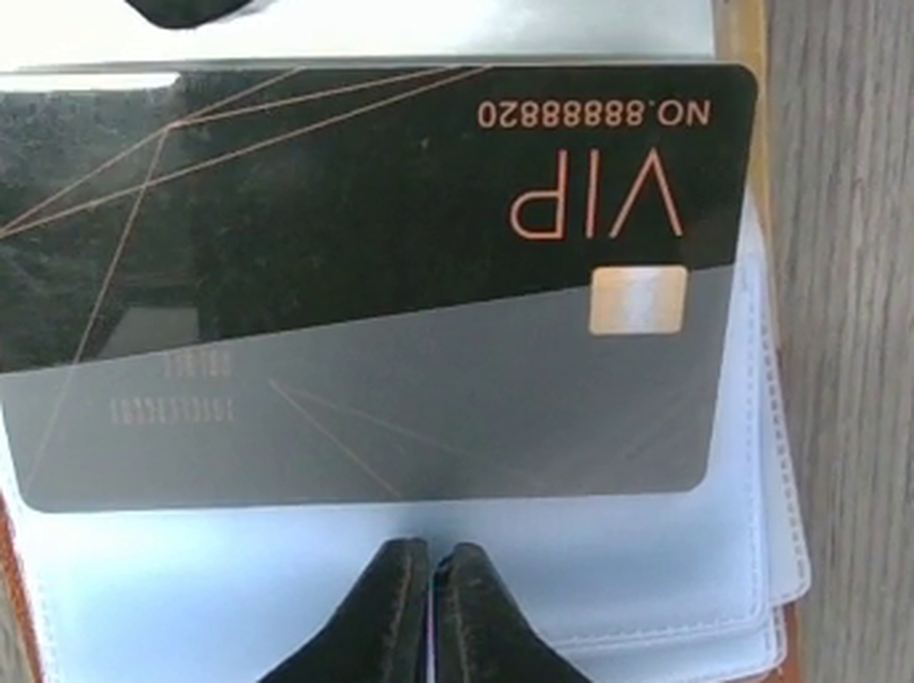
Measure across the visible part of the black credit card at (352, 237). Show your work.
Physical span ≈ 5.2 cm
Edges: (347, 68), (360, 502)
Apparent span = √((360 − 347)² + (502 − 68)²) = 434 px
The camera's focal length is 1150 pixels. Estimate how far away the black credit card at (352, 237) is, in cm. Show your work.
Depth = focal length × physical span / apparent span = 1150 × 5.2 / 434 = 13.8 cm
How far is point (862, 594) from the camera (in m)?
0.17
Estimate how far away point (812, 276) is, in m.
0.15
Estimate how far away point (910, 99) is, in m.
0.14
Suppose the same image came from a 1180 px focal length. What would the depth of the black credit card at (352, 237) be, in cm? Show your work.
Depth = focal length × physical span / apparent span = 1180 × 5.2 / 434 = 14.1 cm
